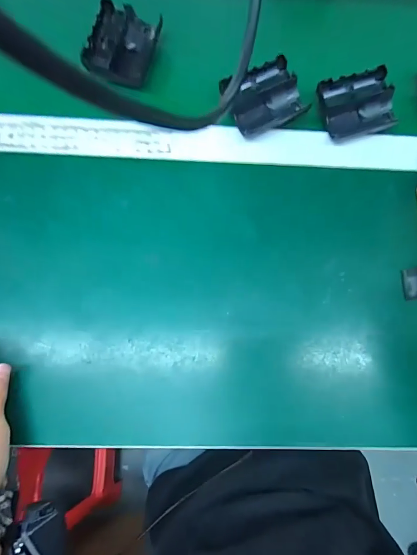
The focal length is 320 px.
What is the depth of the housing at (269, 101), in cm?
35.1
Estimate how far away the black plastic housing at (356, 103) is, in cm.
35.6
